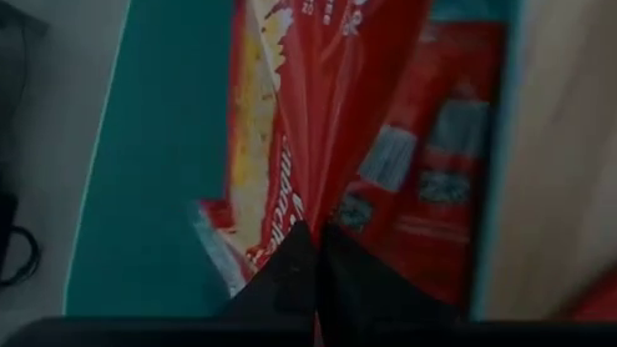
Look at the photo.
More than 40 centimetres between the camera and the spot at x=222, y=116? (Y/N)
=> N
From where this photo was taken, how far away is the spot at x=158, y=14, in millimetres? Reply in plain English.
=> Seen from the camera, the spot at x=158, y=14 lies at a depth of 216 millimetres.
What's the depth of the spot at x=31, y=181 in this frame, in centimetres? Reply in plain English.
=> Looking through the camera, the spot at x=31, y=181 is about 171.2 centimetres away.
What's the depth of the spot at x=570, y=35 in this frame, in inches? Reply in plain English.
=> The depth of the spot at x=570, y=35 is 8.6 inches.
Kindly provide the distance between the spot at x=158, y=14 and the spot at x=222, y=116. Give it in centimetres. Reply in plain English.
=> The straight-line distance between the spot at x=158, y=14 and the spot at x=222, y=116 is 7.0 centimetres.
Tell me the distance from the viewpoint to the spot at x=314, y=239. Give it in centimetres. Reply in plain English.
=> Seen from the camera, the spot at x=314, y=239 lies at a depth of 9.3 centimetres.
